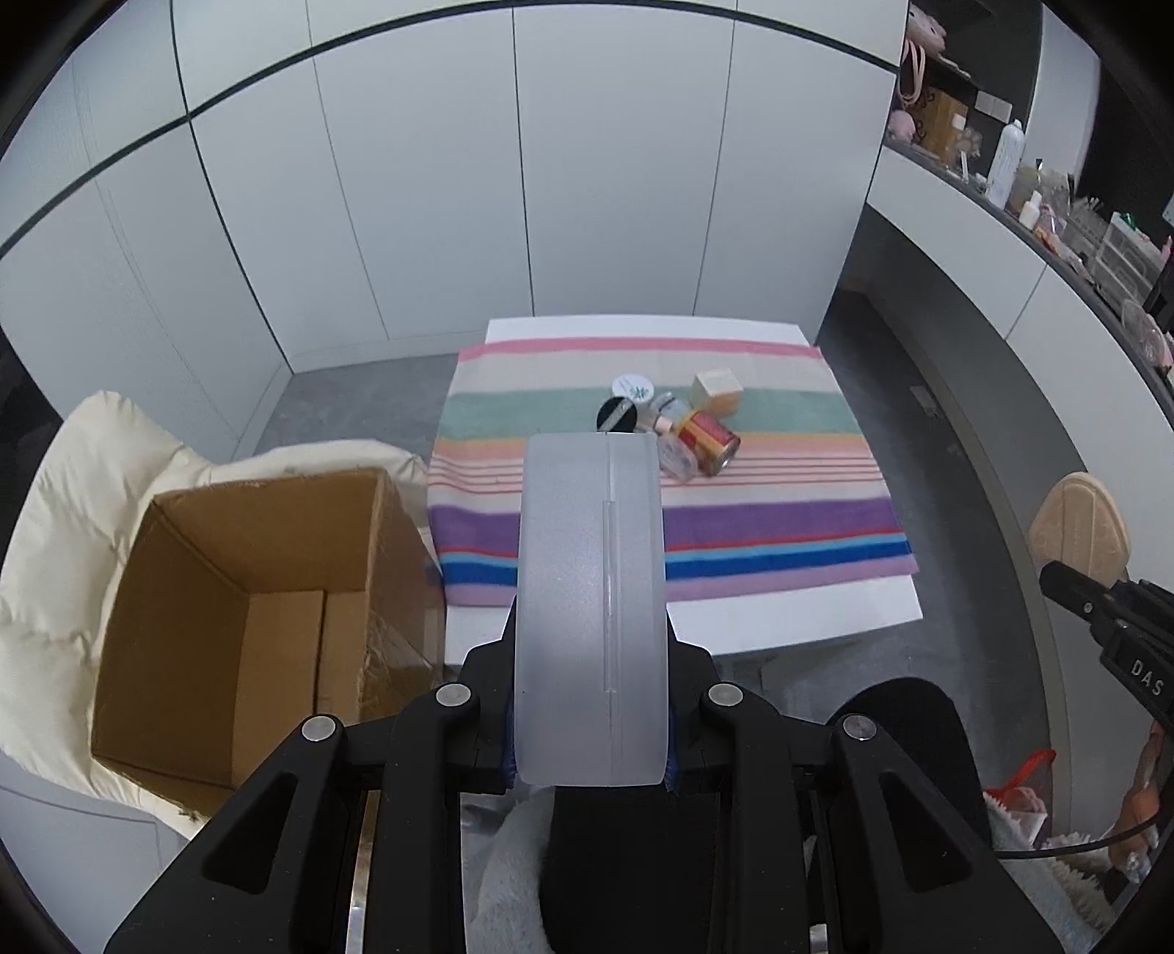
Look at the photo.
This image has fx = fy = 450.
Question: Work out how far the striped cloth seen at (771, 514) is from the frosted white rounded case seen at (591, 587). A rough figure will do.
Answer: approximately 18 inches

Question: Jaw opening for the frosted white rounded case seen at (591, 587)? A rough figure will do.
Answer: approximately 1 inch

Question: I need the actual distance from the beige cube seen at (715, 388) to the red-gold can seen at (708, 439), not the on-screen one. A rough figure will do.
Answer: approximately 3 inches

Question: Report the point-to-point distance between the empty box seen at (249, 601) and the white table seen at (807, 624). A rough figure will do.
Answer: approximately 27 inches

Question: From where this photo was taken, how far away is the black compact seen at (616, 416)? A rough figure will do.
Answer: approximately 21 inches

